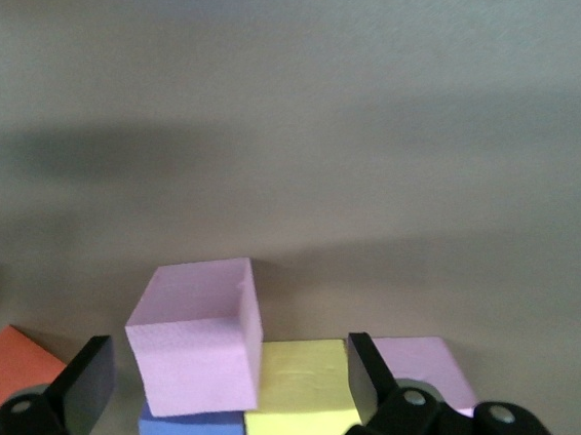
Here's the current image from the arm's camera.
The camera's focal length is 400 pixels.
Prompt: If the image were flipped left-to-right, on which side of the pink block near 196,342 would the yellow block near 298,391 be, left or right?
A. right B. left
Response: B.

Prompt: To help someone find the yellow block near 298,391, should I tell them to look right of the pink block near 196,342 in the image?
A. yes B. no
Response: A.

